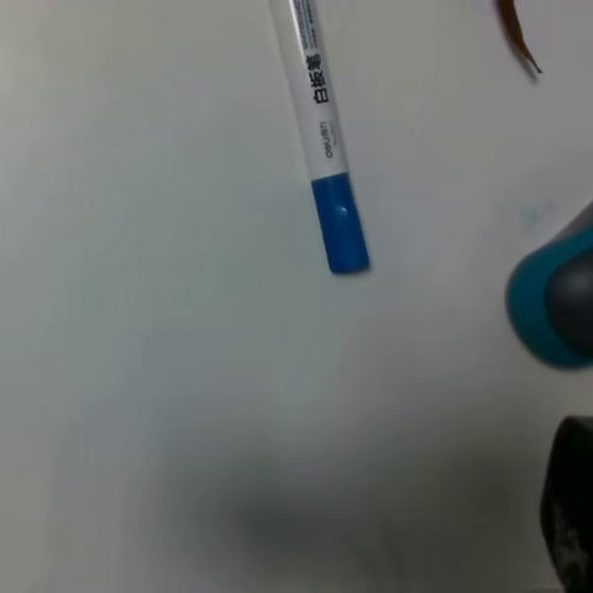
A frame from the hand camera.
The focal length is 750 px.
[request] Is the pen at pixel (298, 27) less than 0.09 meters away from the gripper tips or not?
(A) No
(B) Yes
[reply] A
